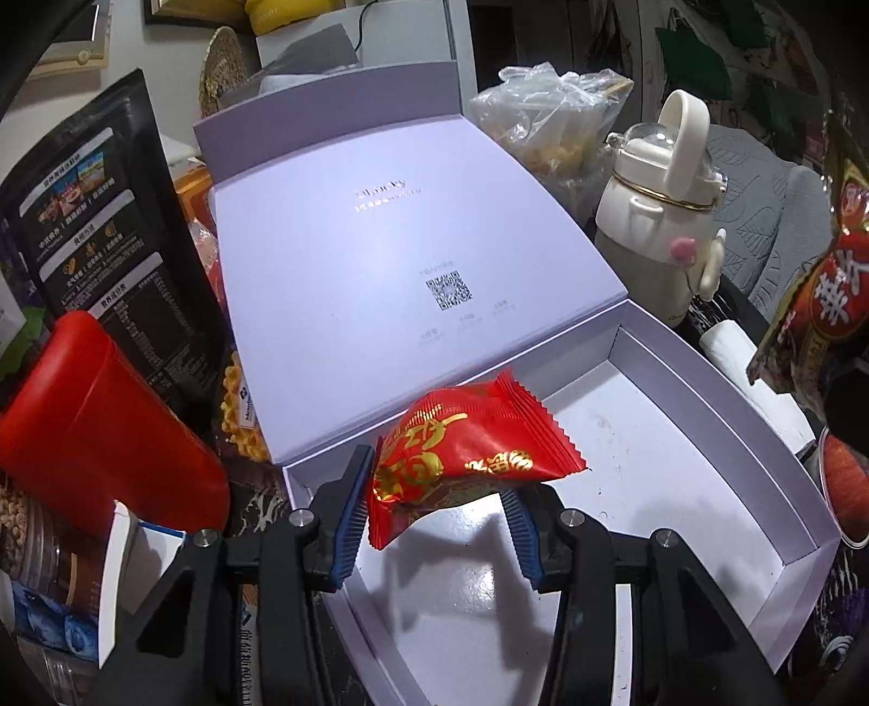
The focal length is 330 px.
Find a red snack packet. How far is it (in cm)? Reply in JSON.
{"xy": [468, 442], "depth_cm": 8.6}
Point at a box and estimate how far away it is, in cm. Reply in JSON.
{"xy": [336, 312], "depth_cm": 15.9}
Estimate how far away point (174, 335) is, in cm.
17.5
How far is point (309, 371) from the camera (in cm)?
14.8
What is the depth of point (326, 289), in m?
0.163
